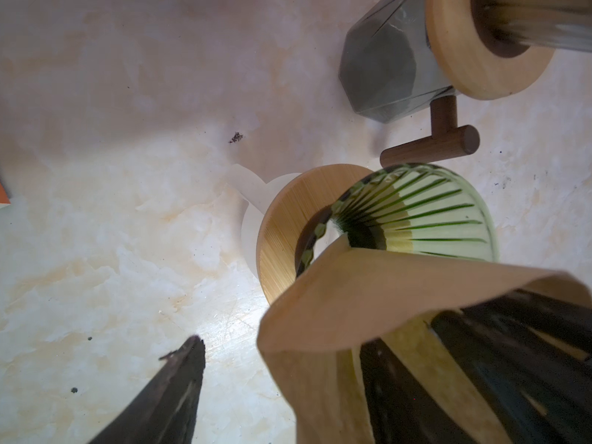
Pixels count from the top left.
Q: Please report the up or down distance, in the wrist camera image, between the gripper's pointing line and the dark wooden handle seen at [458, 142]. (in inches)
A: Up: 2 inches.
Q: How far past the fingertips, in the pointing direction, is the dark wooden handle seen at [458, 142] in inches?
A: 4 inches.
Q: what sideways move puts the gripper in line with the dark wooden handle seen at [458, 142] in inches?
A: Right: 5 inches.
